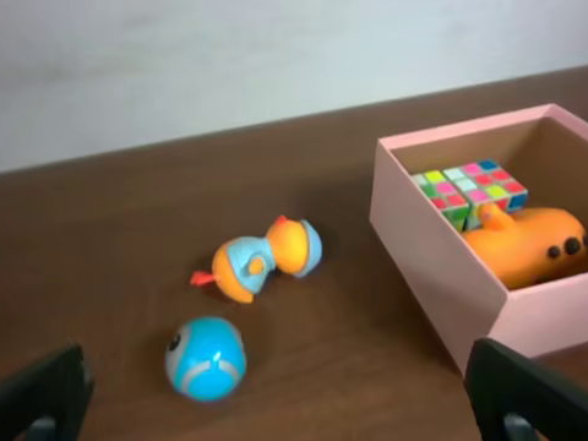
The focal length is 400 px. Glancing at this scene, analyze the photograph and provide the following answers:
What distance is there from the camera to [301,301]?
1.197 feet

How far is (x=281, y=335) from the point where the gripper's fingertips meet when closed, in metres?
0.254

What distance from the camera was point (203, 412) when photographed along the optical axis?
0.296 meters

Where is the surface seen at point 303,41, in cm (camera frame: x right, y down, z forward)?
(1.2, -24.8, 54.9)

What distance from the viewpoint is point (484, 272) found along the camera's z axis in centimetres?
25.1

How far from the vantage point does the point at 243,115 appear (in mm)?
599

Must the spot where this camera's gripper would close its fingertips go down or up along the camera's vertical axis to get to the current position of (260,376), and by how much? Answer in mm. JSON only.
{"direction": "down", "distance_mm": 90}

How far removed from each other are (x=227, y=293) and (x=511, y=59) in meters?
0.603

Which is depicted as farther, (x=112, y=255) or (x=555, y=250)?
(x=112, y=255)

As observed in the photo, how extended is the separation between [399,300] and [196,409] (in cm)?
19.4

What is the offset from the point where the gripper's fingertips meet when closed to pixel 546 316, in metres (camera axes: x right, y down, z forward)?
(0.169, 0.029, 0.168)

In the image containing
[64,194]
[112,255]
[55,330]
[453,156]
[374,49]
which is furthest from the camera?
[374,49]

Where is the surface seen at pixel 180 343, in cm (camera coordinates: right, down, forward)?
(-8.0, 8.7, 27.6)

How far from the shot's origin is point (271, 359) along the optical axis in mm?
324

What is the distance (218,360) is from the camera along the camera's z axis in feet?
0.887

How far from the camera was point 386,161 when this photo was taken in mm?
359

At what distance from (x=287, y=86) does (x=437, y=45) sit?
0.237m

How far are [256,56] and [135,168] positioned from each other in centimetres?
22.8

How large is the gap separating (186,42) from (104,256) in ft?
0.963

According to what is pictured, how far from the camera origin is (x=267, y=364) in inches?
12.65

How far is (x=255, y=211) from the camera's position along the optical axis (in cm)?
46.4

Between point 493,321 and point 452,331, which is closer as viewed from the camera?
point 493,321

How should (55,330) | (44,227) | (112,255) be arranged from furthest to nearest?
(44,227) > (112,255) > (55,330)

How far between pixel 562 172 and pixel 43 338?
20.09 inches

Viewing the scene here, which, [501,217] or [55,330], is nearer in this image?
[501,217]

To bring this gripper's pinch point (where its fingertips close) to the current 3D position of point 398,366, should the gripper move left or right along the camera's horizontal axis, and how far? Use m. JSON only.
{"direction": "right", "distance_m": 0.086}

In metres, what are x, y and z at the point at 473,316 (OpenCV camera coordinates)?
(0.122, 0.066, 0.274)
